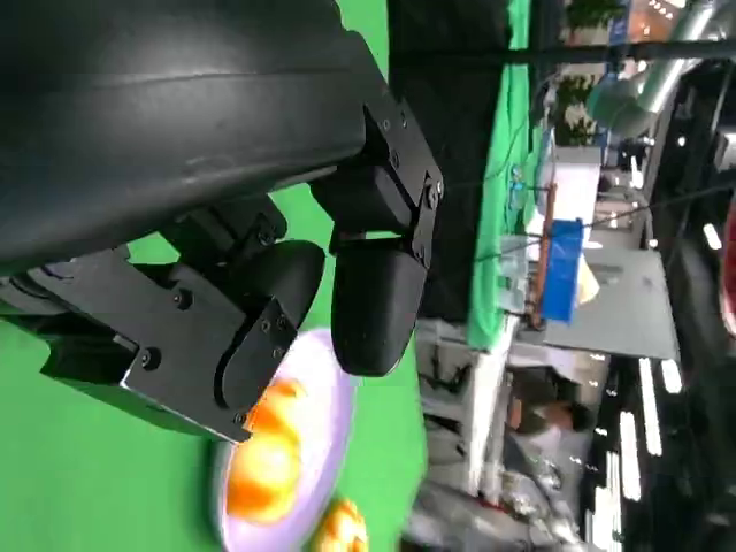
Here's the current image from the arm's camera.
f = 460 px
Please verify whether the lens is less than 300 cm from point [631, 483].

no

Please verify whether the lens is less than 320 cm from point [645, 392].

no

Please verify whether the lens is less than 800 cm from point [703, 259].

yes

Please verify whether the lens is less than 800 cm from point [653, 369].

yes

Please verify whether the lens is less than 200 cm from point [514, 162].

yes

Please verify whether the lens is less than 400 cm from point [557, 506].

yes

